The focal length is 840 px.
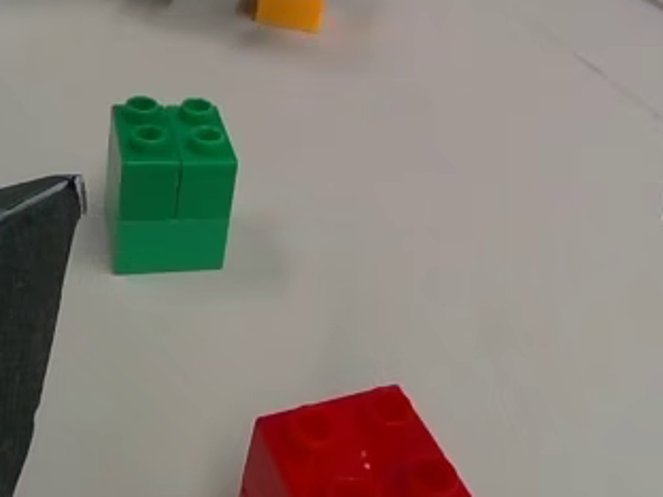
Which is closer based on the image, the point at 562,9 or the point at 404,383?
the point at 404,383

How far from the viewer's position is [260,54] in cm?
35.3

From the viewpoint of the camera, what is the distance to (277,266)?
9.66 inches

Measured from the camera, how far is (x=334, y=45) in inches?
14.68

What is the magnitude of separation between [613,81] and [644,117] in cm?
3.6

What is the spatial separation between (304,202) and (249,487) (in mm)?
126

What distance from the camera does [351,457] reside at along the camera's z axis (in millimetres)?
151

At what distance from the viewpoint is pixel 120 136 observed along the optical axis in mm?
217

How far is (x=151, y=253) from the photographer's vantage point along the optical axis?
0.229 m

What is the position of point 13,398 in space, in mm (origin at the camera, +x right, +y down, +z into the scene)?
(-30, 14, 82)

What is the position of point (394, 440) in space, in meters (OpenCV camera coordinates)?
(0.011, 0.034, 0.155)

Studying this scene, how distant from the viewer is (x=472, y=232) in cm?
27.6

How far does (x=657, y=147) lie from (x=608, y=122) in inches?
0.95

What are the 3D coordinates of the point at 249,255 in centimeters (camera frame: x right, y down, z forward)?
(-2.4, 0.2, 24.7)

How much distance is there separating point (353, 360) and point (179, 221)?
0.058 m

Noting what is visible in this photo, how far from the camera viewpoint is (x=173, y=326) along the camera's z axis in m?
0.219

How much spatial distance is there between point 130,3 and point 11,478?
321 mm

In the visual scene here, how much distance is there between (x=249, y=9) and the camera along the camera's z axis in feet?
1.271

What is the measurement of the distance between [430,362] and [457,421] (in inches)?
0.79
